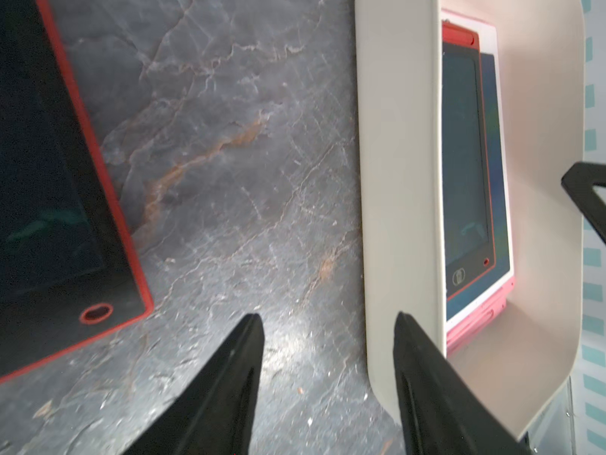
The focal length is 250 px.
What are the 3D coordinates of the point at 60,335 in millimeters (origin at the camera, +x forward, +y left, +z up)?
(117, 103, -43)

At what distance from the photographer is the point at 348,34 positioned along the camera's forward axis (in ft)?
0.663

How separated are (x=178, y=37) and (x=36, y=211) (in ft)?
0.344

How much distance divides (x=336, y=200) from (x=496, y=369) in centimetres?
21.8

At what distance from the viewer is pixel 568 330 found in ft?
0.805

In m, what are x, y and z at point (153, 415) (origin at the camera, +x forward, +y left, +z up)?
(0.133, 0.073, -0.087)

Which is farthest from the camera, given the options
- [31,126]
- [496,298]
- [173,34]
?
[496,298]

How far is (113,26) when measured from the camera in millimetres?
130

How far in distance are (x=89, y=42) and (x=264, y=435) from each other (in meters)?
0.216

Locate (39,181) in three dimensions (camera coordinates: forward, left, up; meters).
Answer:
(0.114, 0.110, 0.018)

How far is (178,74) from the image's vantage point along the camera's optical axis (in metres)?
0.143

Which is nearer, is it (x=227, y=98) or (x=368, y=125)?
(x=227, y=98)

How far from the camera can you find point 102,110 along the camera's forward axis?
0.414 ft

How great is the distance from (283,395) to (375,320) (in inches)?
3.04

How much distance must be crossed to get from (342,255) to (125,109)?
15.2 centimetres

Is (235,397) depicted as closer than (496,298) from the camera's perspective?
Yes

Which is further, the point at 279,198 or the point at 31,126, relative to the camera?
the point at 279,198

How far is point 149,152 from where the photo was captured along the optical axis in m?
0.135

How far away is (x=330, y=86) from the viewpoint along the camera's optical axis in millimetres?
192

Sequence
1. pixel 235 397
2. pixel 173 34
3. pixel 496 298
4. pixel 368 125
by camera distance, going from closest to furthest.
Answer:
pixel 235 397, pixel 173 34, pixel 368 125, pixel 496 298

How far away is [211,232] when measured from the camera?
14.8 cm

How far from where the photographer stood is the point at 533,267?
0.264m
